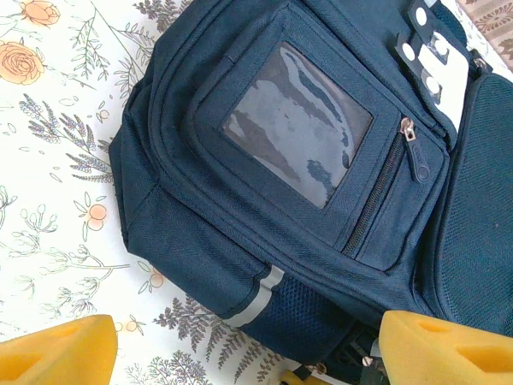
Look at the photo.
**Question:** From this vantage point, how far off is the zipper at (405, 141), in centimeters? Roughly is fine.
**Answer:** 23

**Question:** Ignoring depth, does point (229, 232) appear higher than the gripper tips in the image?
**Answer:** yes

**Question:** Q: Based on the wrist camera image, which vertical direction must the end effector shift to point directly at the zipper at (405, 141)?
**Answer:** up

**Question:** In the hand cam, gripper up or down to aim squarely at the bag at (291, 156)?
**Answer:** up

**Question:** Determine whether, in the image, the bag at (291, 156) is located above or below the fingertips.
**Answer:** above

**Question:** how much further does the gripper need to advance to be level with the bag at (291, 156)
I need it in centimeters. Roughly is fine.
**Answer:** 12

